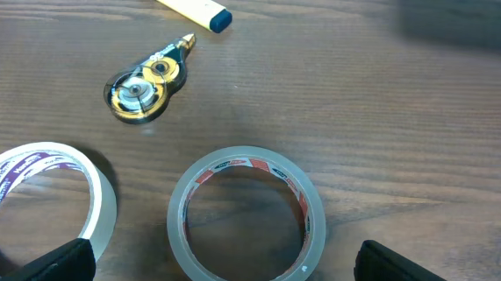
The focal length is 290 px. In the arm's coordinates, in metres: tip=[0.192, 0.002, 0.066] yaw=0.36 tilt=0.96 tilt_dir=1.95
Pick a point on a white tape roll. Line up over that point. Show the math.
White tape roll: at (36, 158)
Spot straight below the gripper: (223, 276)
Offset right in the picture ≈ -0.124 m
Offset up in the picture ≈ 0.070 m
Picture right, in the arm's axes = (cos(yaw), sin(yaw)) = (cos(0.36), sin(0.36)) = (0.936, 0.352)
Picture up, in the arm's axes = (-sin(yaw), cos(yaw)) = (-0.352, 0.936)
Move = offset right × picture right + offset up × picture up = -0.124 × (0.936, 0.352) + 0.070 × (-0.352, 0.936) = (-0.141, 0.022) m
Goal = tip + move = (0.192, 0.002) + (-0.141, 0.022) = (0.051, 0.024) m
Length of the move = √((-0.141)² + 0.022²) = 0.143 m
Lined up before the move (within 0.02 m)? 0.143 ≥ 0.02, so no
